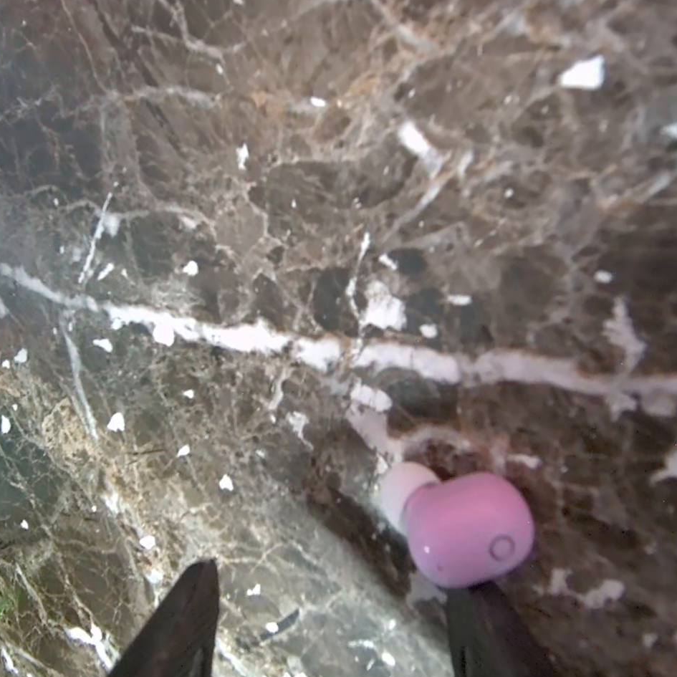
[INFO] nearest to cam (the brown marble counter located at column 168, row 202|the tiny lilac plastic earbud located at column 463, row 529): tiny lilac plastic earbud
